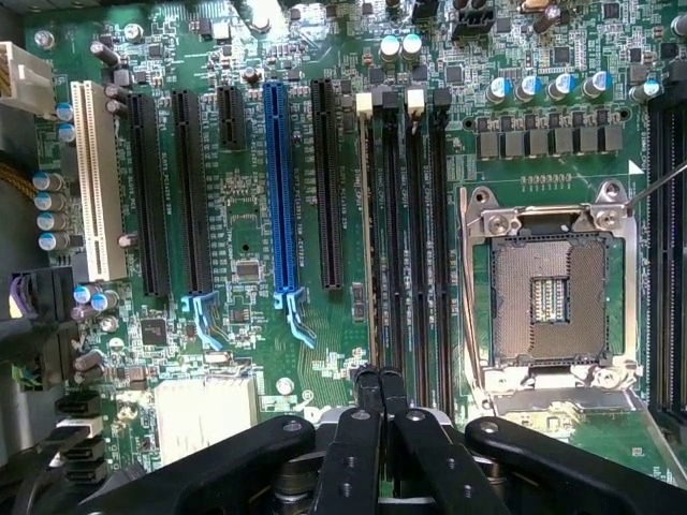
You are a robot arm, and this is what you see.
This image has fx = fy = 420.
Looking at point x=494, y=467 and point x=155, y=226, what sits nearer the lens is point x=494, y=467.
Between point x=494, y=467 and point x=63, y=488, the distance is 8 inches.
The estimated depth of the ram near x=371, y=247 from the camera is 7 inches.
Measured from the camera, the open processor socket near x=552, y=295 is 7 inches away.
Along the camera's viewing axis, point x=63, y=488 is 8 inches out.
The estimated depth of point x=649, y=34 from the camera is 7 inches.
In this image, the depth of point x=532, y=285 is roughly 7 inches.
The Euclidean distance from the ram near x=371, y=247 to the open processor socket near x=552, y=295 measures 3 inches.
